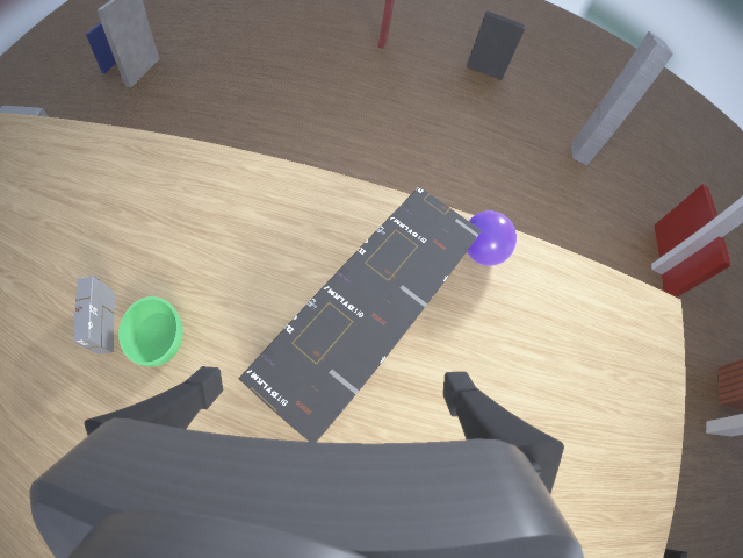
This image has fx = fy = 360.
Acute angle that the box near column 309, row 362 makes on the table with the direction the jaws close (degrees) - 52 degrees
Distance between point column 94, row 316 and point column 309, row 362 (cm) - 22.1cm
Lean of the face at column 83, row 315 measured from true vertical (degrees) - 90 degrees
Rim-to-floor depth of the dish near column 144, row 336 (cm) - 2.3cm
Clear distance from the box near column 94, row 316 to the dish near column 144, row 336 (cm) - 2.1cm
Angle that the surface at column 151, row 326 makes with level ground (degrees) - 0 degrees
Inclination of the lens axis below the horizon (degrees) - 65 degrees
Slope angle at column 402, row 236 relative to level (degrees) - 0 degrees
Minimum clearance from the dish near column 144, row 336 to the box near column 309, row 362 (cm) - 8.4cm
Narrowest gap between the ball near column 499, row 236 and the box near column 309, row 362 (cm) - 1.5cm
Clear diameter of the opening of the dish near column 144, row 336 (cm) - 6.1cm
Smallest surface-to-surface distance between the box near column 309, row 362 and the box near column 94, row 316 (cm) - 16.1cm
